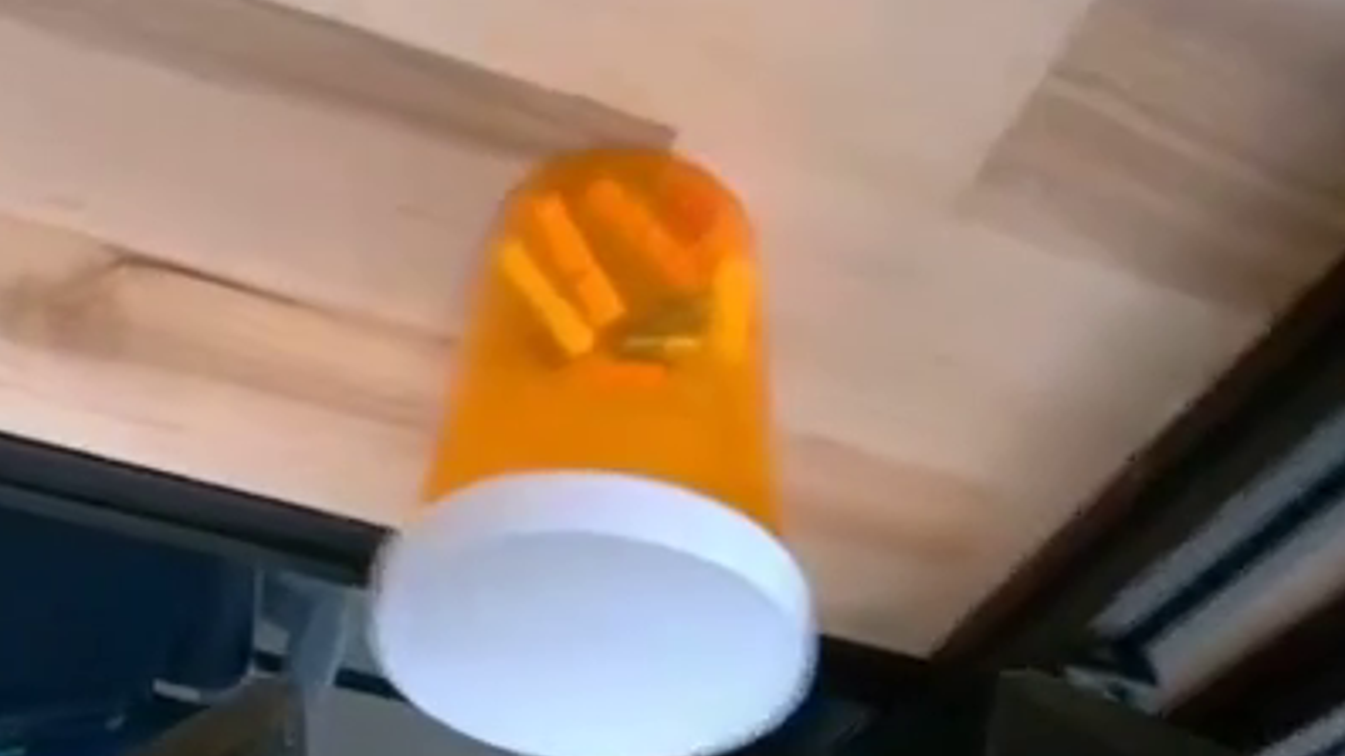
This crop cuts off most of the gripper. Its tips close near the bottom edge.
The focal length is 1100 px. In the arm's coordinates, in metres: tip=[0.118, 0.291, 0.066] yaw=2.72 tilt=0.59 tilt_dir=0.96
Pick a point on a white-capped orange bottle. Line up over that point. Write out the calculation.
White-capped orange bottle: pixel (594, 625)
Going straight down, the gripper lands at: (672, 625)
Gap right in the picture ≈ -0.007 m
Gap up in the picture ≈ -0.001 m
Picture right, in the arm's axes = (cos(yaw), sin(yaw)) = (cos(2.72), sin(2.72)) = (-0.912, 0.409)
Picture up, in the arm's axes = (-sin(yaw), cos(yaw)) = (-0.409, -0.912)
Move = gap right × picture right + gap up × picture up = -0.007 × (-0.912, 0.409) + (-0.001) × (-0.409, -0.912) = (0.007, -0.002) m
New position = tip + move = (0.118, 0.291) + (0.007, -0.002) = (0.125, 0.289) m
Length of the move = √(0.007² + (-0.002)²) = 0.007 m
Lined up already (within 0.02 m)? 0.007 < 0.02, so yes
